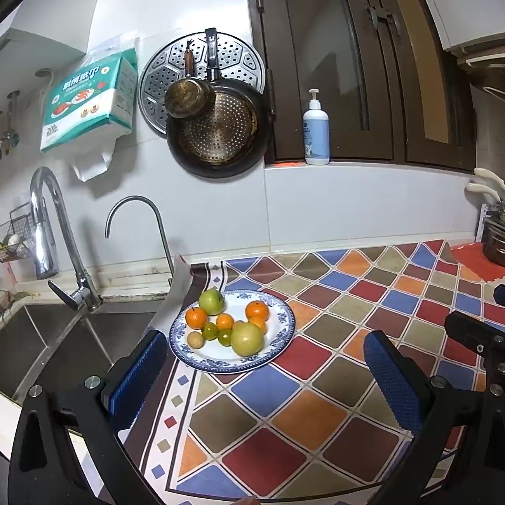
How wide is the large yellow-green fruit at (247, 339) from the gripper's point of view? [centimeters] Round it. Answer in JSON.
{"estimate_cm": 5}
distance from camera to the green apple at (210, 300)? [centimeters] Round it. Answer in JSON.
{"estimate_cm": 42}
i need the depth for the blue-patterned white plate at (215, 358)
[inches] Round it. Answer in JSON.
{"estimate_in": 13}
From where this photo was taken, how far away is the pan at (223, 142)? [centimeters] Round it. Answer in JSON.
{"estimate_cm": 43}
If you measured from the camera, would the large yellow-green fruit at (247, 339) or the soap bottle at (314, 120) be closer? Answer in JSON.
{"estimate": "large yellow-green fruit"}
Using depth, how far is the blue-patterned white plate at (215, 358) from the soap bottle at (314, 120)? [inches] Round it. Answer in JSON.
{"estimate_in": 20}
